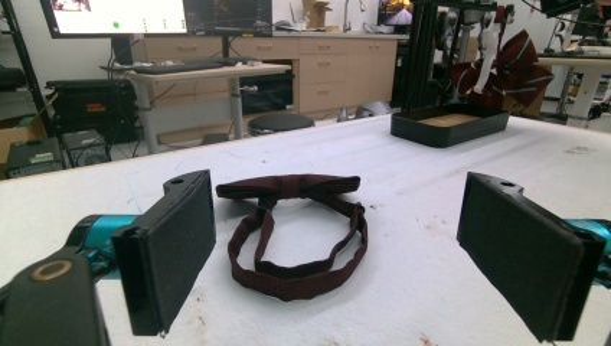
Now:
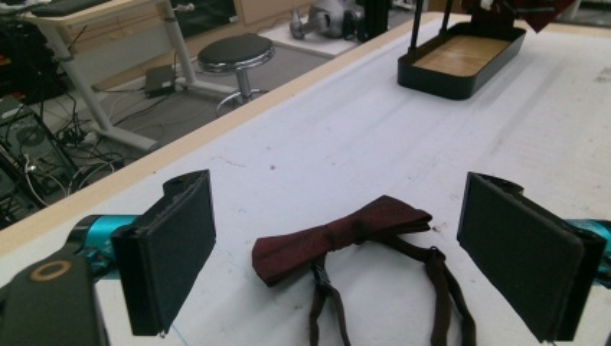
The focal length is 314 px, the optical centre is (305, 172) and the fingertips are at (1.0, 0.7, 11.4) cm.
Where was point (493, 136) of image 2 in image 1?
[453, 168]
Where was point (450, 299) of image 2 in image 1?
[356, 233]
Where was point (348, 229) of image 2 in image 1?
[295, 181]
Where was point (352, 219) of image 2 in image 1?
[300, 176]
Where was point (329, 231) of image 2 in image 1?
[279, 179]
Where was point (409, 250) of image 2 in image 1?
[341, 206]
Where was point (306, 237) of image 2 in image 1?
[261, 179]
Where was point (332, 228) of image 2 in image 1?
[282, 178]
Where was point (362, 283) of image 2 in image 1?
[296, 222]
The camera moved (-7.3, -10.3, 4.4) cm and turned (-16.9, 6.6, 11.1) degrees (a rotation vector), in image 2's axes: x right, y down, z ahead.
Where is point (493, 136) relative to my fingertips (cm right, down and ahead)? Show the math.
Same point in image 1: (453, 168)
Lens distortion: small
Without the rotation = (453, 168) rotated by (16.9, -6.6, -11.1) degrees = (406, 49)
Shift in x = 406 - 493 = -87 px
Pixels from centre = 406 - 305 = 101 px
Depth = (focal length * move right - pixels from centre * move ahead) / shift = (314 * (-7.3) - 101 * 4.4) / (-87) = (-2292.2 - 444.4) / (-87) = -2736.6 / (-87) = 31.5 cm
Right of the camera ~ 19.1 cm
Down from the camera ~ -3.7 cm
From the fingertips = (right, down, depth) - fingertips = (19.1, -3.7, 31.5) - (1.0, 0.7, 11.4) = (18.1, -4.4, 20.1) cm
Would the fingertips close on that exact spot? no
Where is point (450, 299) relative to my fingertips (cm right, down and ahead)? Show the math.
Same point in image 1: (356, 233)
Lens distortion: small
Without the rotation = (356, 233) rotated by (16.9, -6.6, -11.1) degrees = (321, 133)
Shift in y = 133 - 299 = -166 px
Pixels from centre = 133 - 172 = -39 px
Depth = (focal length * move down - pixels from centre * move ahead) / shift = (314 * (-10.3) - (-39) * 4.4) / (-166) = (-3234.2 - (-171.6)) / (-166) = -3062.6 / (-166) = 18.4 cm
Right of the camera = (x - centre x) * depth / focal length = (450 - 305) * 18.4 / 314 = 8.5 cm
Down from the camera = (y - centre y) * depth / focal length = (299 - 172) * 18.4 / 314 = 7.4 cm
From the fingertips = (right, down, depth) - fingertips = (8.5, 7.4, 18.4) - (1.0, 0.7, 11.4) = (7.5, 6.7, 7.0) cm
Would the fingertips close on that exact spot? no
